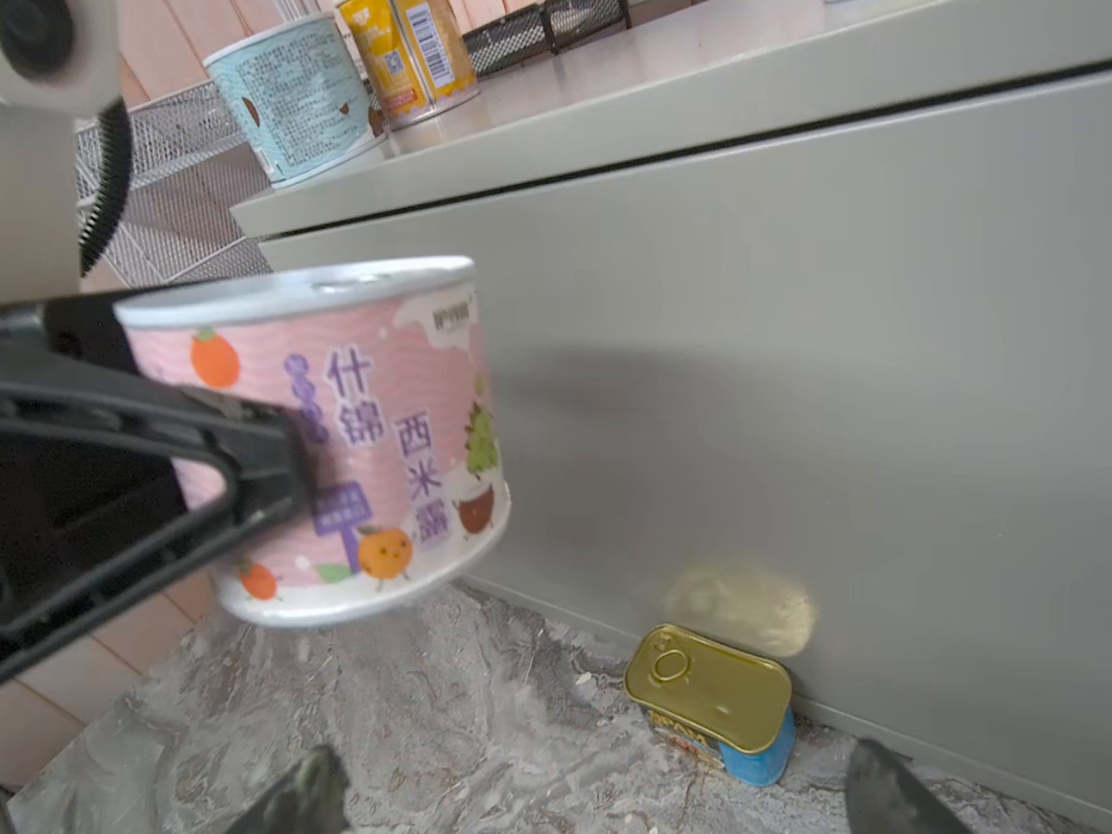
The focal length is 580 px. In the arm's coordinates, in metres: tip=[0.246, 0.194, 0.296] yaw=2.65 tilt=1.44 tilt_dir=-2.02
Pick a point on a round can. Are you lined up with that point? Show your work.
Round can: at (287, 77)
Where the gripper would land, going straight down: below the image
Gap right in the image ≈ -0.121 m
Gap up in the image ≈ 0.303 m
Image right, in the arm's axes = (cos(yaw), sin(yaw)) = (cos(2.65), sin(2.65)) = (-0.882, 0.472)
Image up, in the arm's axes = (-sin(yaw), cos(yaw)) = (-0.472, -0.882)
Move = gap right · image right + gap up · image up = -0.121 · (-0.882, 0.472) + 0.303 · (-0.472, -0.882) = (-0.036, -0.324) m
Goal = tip + move = (0.246, 0.194) + (-0.036, -0.324) = (0.210, -0.130) m
Distance to move = √((-0.036)² + (-0.324)²) = 0.326 m
Lined up (within 0.02 m)? 0.326 ≥ 0.02, so no
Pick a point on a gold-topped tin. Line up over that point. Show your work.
Gold-topped tin: at (694, 679)
Where the gripper would land, going straight down: below the image
Gap right in the image ≈ -0.008 m
Gap up in the image ≈ 0.167 m
Image right, in the arm's axes = (cos(yaw), sin(yaw)) = (cos(2.65), sin(2.65)) = (-0.882, 0.472)
Image up, in the arm's axes = (-sin(yaw), cos(yaw)) = (-0.472, -0.882)
Move = gap right · image right + gap up · image up = -0.008 · (-0.882, 0.472) + 0.167 · (-0.472, -0.882) = (-0.072, -0.151) m
Goal = tip + move = (0.246, 0.194) + (-0.072, -0.151) = (0.174, 0.043) m
Distance to move = √((-0.072)² + (-0.151)²) = 0.167 m
Lined up to begin with (within 0.02 m)? 0.167 ≥ 0.02, so no
